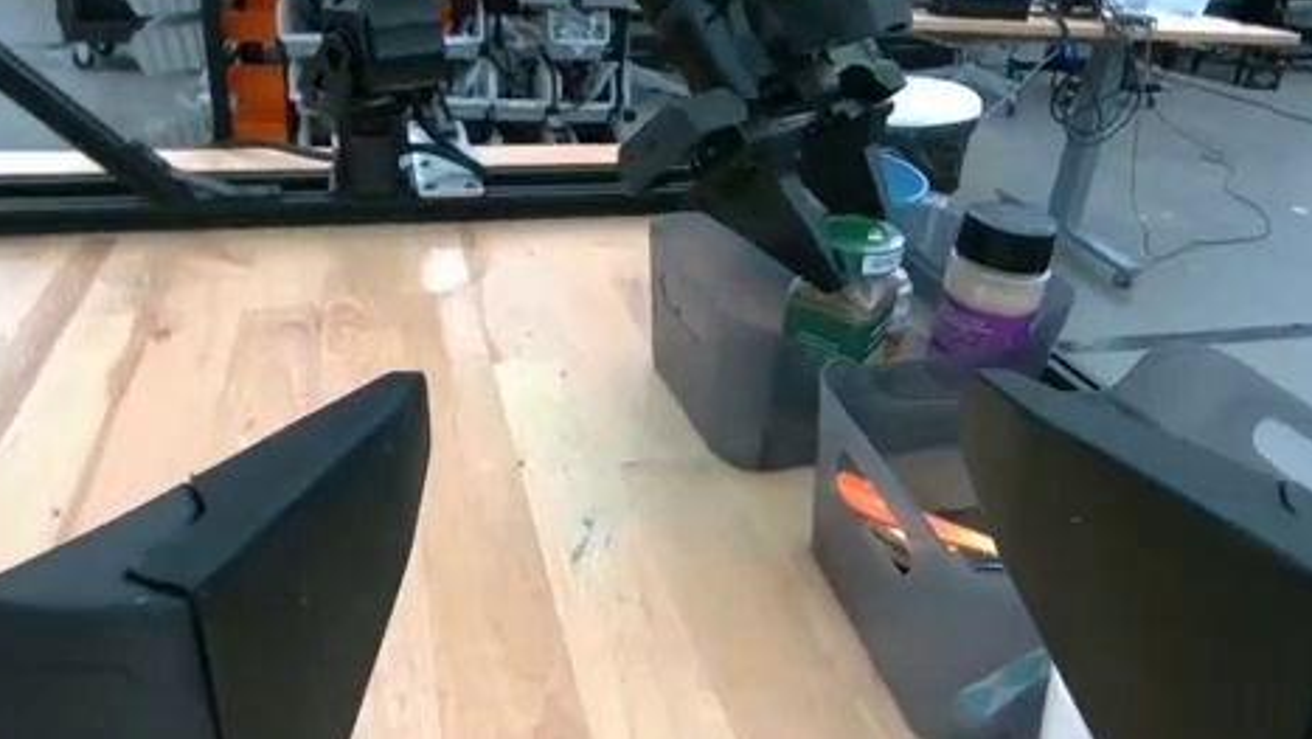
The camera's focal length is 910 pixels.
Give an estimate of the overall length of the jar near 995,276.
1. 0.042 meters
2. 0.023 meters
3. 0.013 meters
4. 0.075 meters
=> 4
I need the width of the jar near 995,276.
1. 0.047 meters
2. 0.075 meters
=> 1
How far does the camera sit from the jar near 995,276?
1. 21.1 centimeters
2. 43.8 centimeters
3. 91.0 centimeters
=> 2
